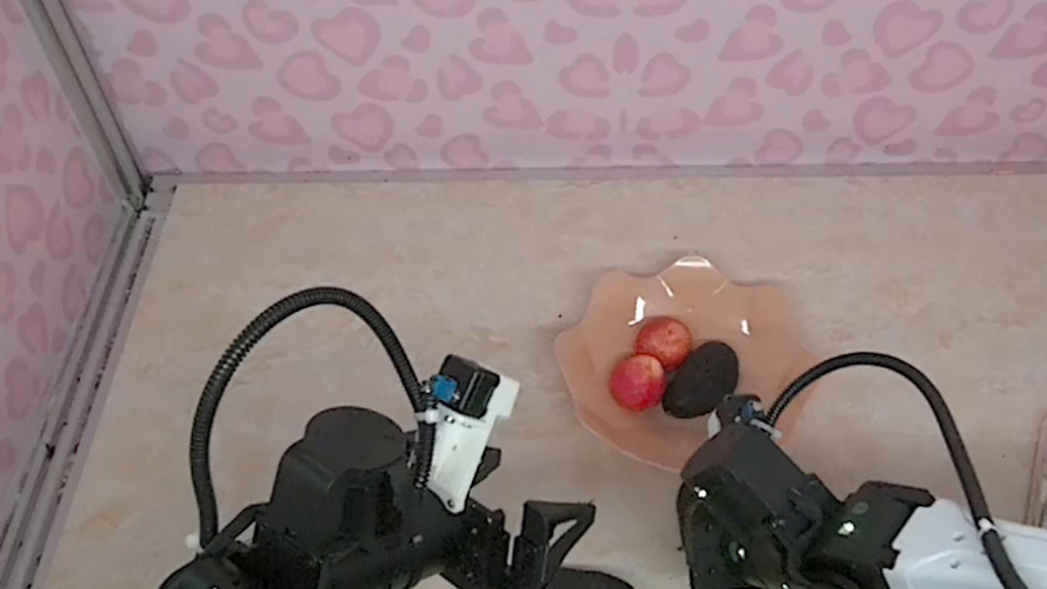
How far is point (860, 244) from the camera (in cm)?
118.0
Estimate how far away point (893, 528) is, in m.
0.611
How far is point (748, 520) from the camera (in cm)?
68.9
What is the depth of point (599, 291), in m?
1.052
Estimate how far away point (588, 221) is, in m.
1.196
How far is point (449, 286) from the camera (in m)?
1.133
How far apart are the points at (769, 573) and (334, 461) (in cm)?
32.0
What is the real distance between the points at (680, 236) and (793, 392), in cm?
41.0
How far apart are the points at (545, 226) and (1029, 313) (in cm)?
53.6
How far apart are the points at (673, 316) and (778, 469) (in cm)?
39.1
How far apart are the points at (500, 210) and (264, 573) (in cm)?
66.9
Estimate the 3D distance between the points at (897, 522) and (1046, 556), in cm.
9.3
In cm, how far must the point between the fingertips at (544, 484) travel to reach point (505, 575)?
9.4
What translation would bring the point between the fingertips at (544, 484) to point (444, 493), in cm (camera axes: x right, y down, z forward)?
-6.1, -1.3, -8.5
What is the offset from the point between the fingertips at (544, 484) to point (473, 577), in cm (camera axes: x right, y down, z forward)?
-4.2, 3.9, -9.1
